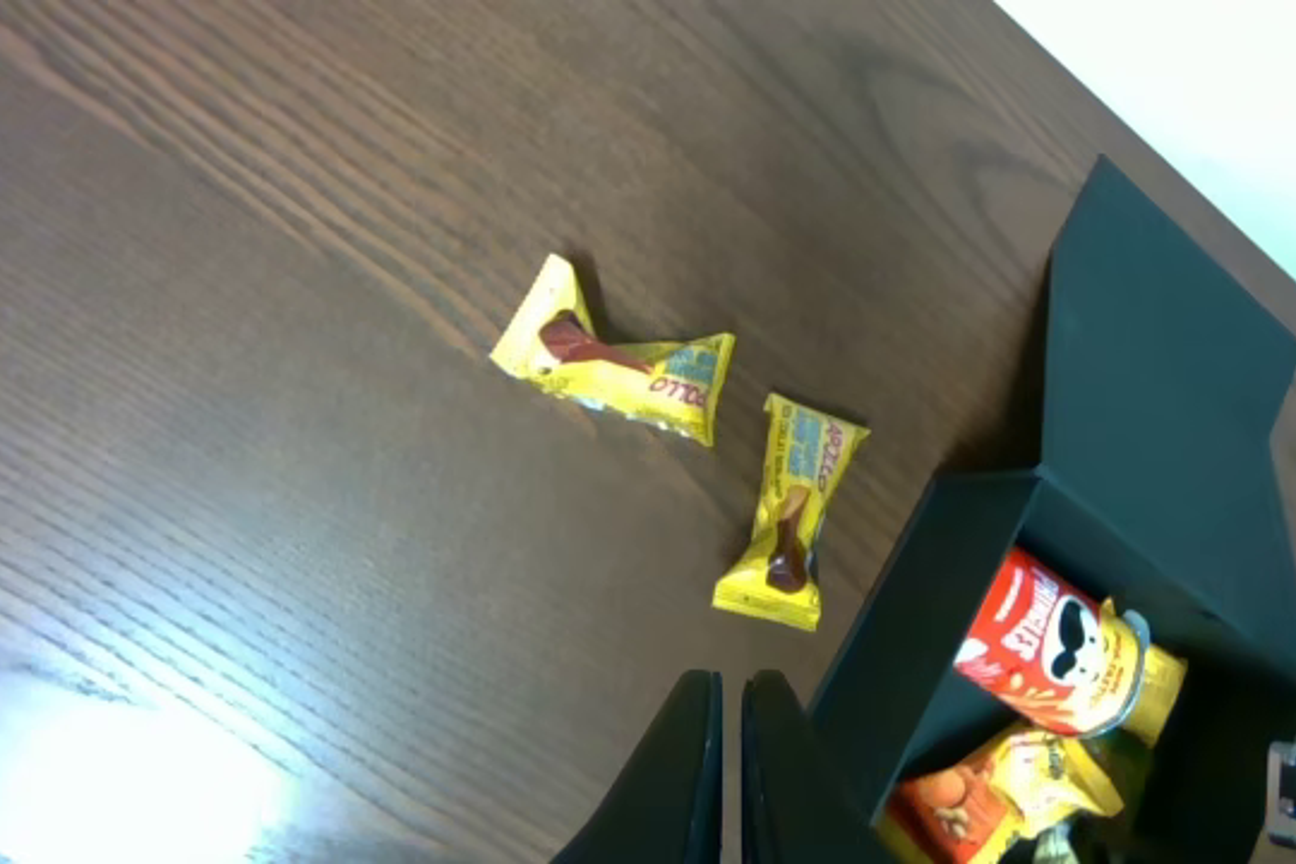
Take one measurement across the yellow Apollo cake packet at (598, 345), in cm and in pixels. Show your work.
True span: about 9.5 cm
Opposite edges: (518, 309), (715, 398)
Span in the image = sqrt((715 - 518)^2 + (398 - 309)^2) = 216 px
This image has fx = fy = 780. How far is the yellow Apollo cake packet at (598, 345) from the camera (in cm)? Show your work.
Distance = focal length * true span / span in the image = 780 * 9.5 / 216 = 34.3 cm
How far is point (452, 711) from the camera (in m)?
0.331
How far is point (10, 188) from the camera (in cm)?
29.8
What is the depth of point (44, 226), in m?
0.300
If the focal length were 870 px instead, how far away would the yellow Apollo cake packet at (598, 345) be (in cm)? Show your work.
Distance = focal length * true span / span in the image = 870 * 9.5 / 216 = 38.3 cm
